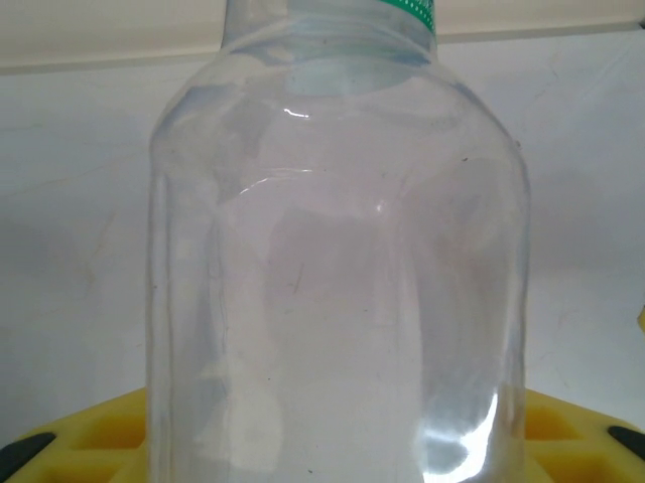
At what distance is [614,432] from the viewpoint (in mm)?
64

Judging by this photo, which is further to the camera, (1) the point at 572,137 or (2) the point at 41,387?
(1) the point at 572,137

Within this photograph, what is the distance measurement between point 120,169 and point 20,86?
0.188m

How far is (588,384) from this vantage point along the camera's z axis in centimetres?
42.8

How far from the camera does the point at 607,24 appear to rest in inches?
27.44

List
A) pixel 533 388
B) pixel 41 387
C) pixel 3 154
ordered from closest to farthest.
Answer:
pixel 41 387 < pixel 533 388 < pixel 3 154

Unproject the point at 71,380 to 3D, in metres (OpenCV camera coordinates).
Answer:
(-0.242, 0.134, 0.376)

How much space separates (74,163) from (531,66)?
0.669m

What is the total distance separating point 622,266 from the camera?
19.36 inches

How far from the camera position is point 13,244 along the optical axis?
0.422 meters

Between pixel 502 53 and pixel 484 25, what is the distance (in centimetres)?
6.1

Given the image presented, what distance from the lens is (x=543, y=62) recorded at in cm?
62.5

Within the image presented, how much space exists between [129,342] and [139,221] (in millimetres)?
135

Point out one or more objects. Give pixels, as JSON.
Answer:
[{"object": "bottle", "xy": [338, 273]}]

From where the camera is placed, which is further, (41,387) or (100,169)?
(100,169)

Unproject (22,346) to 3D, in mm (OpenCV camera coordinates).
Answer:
(-294, 104, 384)

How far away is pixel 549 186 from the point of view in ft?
1.737

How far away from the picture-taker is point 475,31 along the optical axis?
0.644 metres
